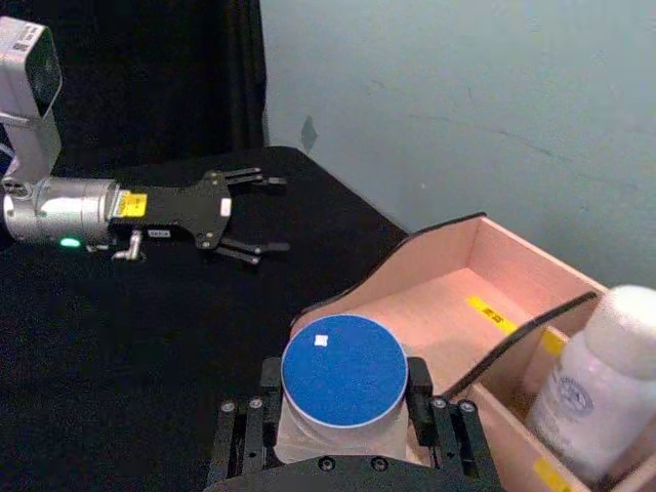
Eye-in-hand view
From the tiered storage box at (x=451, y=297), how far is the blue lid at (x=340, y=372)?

~22.0 cm

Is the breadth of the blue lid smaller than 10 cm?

yes

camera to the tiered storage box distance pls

~34.2 cm

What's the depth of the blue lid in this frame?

~14.7 cm

